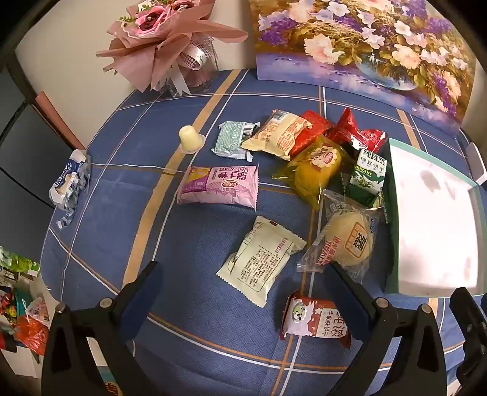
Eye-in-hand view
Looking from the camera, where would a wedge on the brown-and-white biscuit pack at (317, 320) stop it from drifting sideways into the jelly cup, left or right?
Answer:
left
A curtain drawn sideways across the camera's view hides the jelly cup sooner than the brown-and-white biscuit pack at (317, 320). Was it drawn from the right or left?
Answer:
left
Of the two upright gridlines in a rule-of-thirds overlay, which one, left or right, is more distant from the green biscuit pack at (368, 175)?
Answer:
left
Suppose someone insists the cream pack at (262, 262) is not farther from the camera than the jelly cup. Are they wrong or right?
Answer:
right
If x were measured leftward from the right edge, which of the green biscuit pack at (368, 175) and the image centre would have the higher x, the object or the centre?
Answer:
the centre
